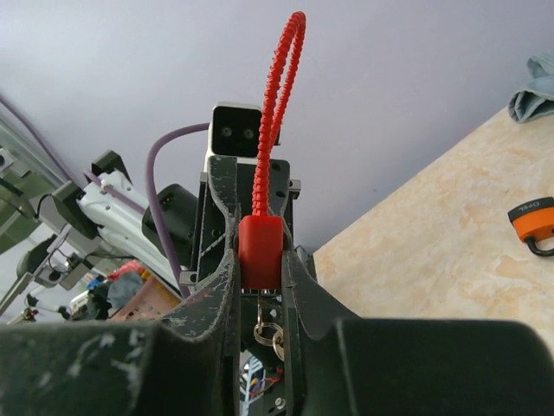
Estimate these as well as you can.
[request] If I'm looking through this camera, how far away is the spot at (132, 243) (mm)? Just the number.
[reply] 463
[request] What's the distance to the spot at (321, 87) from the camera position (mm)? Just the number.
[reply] 666
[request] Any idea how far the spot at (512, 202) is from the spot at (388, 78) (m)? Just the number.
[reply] 0.346
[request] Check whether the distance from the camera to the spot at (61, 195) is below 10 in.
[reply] No.
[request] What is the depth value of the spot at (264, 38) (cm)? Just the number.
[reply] 63.2
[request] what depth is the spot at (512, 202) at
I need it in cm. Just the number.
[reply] 42.9
